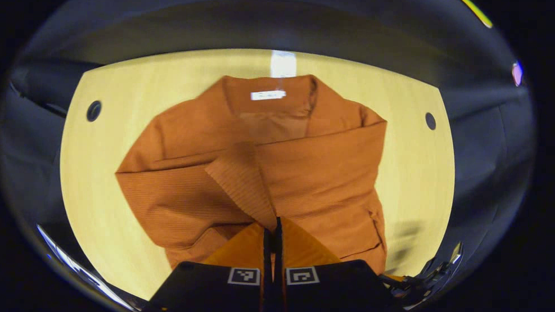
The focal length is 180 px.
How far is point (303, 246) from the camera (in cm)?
9.3
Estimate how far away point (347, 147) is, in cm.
29.6
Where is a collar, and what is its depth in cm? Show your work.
Position in the image: (267, 94)
Edge pixels: (221, 96), (316, 96)
Apparent size = 316 - 221 = 95 px
Physical size: about 16.1 cm
Depth = focal length * physical size / apparent size = 180 * 16.1 / 95 = 30.5 cm
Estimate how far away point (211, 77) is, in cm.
29.5
